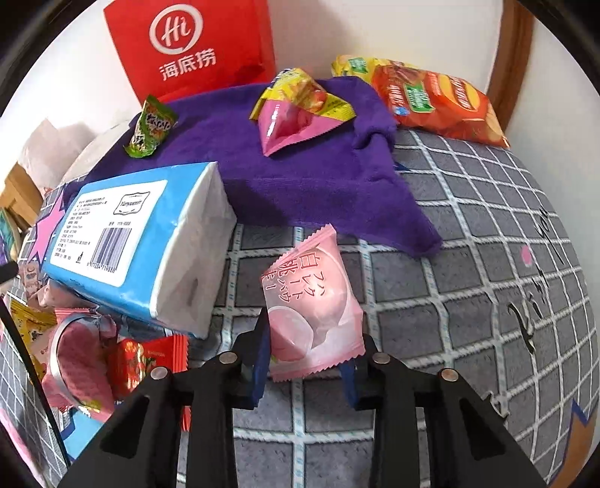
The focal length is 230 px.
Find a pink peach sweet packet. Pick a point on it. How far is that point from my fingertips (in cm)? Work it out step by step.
Where the fingertips would meet: at (306, 319), depth ≈ 12.9 cm
Pink peach sweet packet: at (315, 314), depth ≈ 9.5 cm
Ahead = object depth − fingertip depth = 9.5 − 12.9 = -3.4 cm
Right of the fingertips ≈ 0.3 cm
Down from the fingertips ≈ -1.2 cm
Distance = √(ahead² + right² + down²) = √((-3.4)² + 0.3² + (-1.2)²) = 3.6 cm
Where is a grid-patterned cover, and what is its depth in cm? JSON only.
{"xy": [438, 312], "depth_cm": 12.0}
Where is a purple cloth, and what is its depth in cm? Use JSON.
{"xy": [348, 182], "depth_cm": 13.0}
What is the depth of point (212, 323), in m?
0.127
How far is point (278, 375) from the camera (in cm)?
9.4
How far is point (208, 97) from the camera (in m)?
0.248
